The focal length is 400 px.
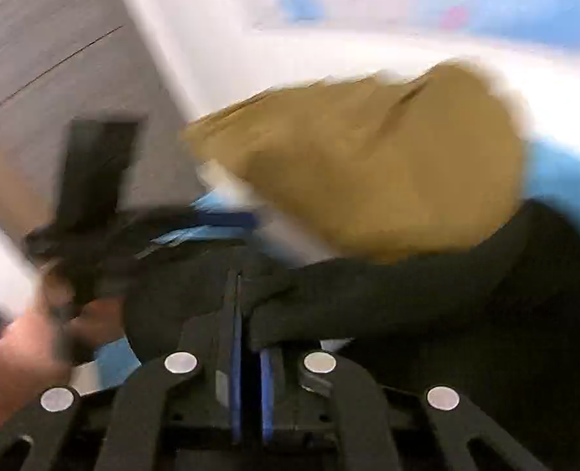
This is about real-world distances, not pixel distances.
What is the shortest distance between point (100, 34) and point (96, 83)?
19.0 cm

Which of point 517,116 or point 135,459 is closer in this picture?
point 135,459

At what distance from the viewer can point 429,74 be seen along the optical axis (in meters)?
0.379

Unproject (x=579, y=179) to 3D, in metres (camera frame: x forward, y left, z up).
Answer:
(0.311, -0.285, 0.043)

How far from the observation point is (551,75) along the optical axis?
11.00 inches

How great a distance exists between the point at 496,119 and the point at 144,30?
4.275 feet

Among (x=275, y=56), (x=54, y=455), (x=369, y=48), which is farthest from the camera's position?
(x=275, y=56)

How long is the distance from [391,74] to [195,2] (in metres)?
0.540

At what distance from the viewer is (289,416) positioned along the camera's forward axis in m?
0.073

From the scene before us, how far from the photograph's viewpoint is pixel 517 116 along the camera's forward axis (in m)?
0.340

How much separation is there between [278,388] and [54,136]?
1.541 m

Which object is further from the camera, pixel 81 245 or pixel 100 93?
pixel 100 93

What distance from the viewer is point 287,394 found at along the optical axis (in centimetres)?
7.9

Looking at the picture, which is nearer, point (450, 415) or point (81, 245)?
point (450, 415)

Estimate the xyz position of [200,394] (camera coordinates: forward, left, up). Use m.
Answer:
(0.076, 0.017, -0.033)

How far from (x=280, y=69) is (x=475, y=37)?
1.400ft

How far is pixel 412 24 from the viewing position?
0.370 meters

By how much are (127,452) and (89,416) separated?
0.058 feet

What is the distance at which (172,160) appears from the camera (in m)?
1.601

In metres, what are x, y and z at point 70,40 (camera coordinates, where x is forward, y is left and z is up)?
(1.158, 0.788, 0.699)

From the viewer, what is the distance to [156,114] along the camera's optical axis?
1481 millimetres

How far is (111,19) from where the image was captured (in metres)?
1.201

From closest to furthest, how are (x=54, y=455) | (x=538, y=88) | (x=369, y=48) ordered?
(x=54, y=455), (x=538, y=88), (x=369, y=48)
